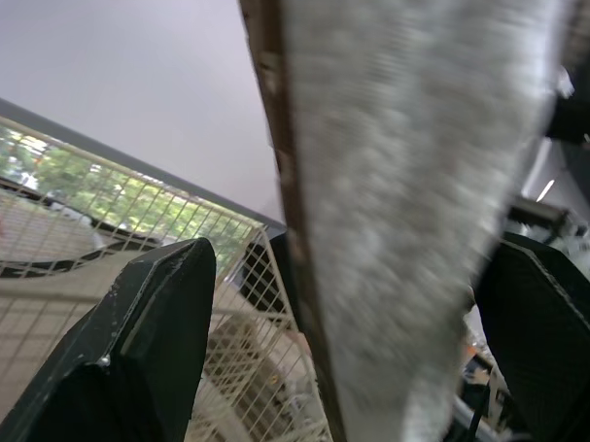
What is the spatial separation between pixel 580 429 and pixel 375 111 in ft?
0.204

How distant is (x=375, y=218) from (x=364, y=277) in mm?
11

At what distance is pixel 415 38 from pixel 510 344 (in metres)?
0.061

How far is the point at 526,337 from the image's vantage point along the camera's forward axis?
0.072m

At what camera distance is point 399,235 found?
67 mm

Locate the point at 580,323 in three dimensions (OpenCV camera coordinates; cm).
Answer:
(4.6, 1.6, 6.0)

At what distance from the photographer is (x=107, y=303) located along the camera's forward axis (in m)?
0.066

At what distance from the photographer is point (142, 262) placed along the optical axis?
0.248 feet

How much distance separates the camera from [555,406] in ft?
0.217

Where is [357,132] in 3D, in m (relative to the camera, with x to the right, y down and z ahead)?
(0.010, -0.014, 0.062)

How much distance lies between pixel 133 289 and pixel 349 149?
4.4 centimetres

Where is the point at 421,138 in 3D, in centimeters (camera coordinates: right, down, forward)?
(2.1, -1.4, 6.3)

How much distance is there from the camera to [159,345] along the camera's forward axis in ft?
0.208

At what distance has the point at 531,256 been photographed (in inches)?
2.79

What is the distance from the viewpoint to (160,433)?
2.54 inches

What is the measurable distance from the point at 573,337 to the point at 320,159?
1.99 inches

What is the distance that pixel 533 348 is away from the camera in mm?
70

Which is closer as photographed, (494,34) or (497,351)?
(494,34)

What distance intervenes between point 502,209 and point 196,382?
72mm
